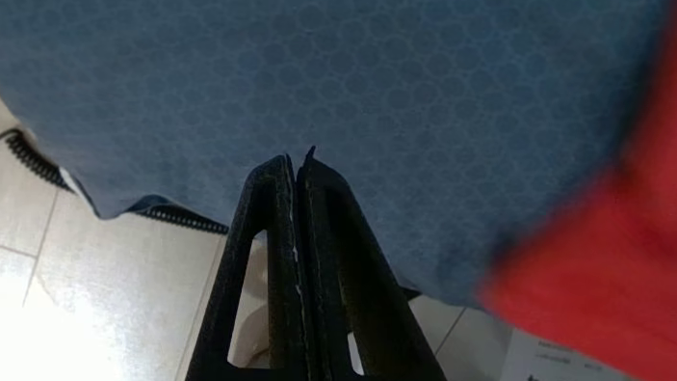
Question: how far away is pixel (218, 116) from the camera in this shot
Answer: I'd say 19.9 centimeters.

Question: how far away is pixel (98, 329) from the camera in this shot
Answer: I'd say 73.6 centimeters.

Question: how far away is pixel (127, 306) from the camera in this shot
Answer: I'd say 74.2 centimeters.

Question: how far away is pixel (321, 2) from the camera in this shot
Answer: I'd say 17.9 centimeters.

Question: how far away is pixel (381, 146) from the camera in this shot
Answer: I'd say 20.1 centimeters.

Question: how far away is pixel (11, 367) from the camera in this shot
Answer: I'd say 71.6 centimeters.

